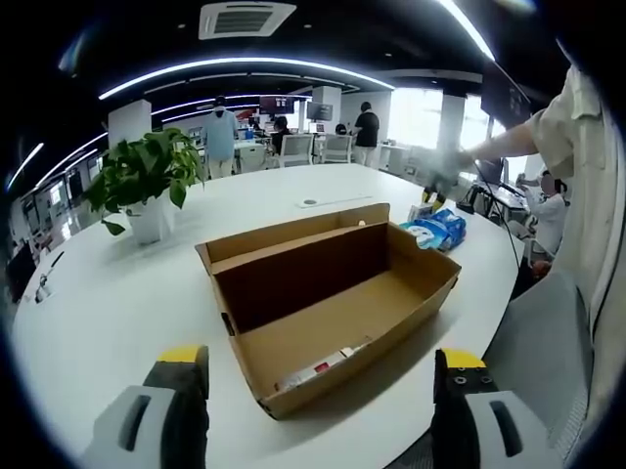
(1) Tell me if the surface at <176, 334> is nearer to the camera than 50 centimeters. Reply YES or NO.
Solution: YES
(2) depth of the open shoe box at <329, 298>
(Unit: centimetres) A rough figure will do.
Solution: Somewhere near 31 centimeters.
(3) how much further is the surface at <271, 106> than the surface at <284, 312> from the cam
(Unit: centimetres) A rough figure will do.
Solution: About 221 centimeters further away.
